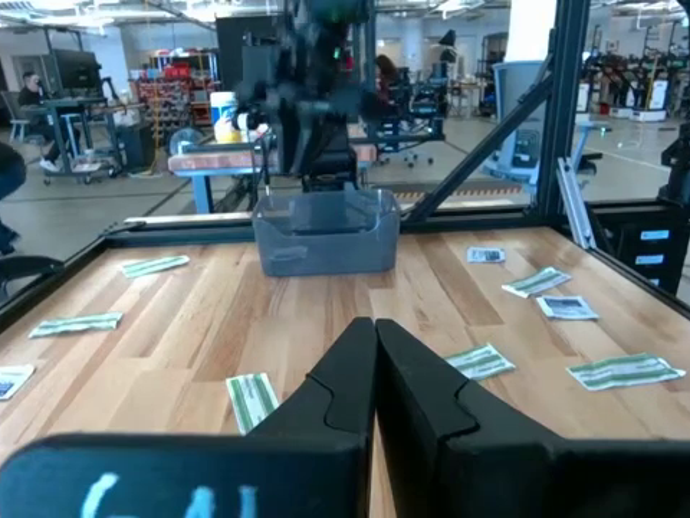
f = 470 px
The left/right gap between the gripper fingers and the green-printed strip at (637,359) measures 25.8 cm to the right.
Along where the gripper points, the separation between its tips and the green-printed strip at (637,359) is 26.6 cm.
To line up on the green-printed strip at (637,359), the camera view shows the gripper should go down.
